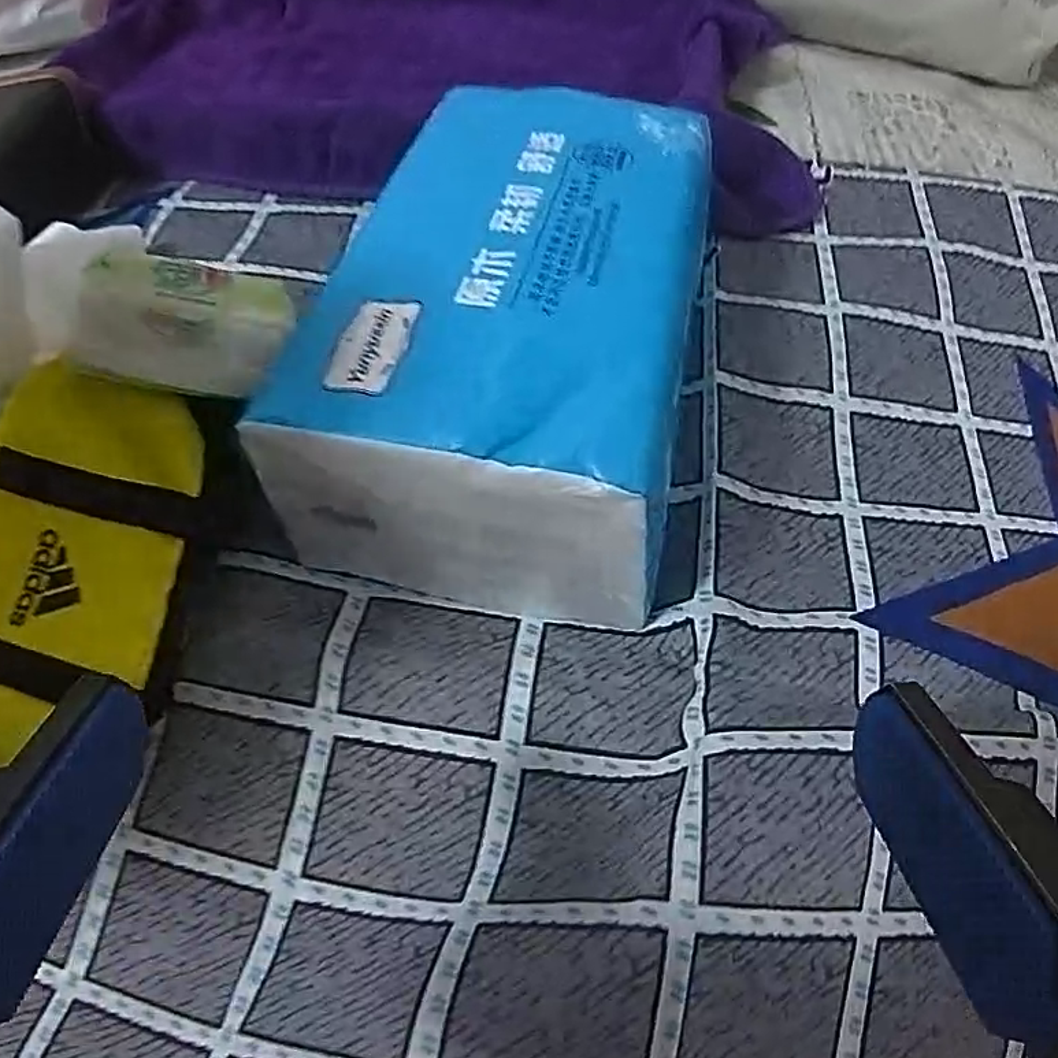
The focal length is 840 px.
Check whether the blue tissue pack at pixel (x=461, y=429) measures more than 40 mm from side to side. Yep
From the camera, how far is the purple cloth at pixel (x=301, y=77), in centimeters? 39 cm
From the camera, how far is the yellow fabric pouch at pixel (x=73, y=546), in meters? 0.18 m
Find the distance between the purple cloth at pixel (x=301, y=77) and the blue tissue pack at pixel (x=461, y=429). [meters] 0.30 m
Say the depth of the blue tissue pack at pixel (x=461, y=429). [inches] 6 in
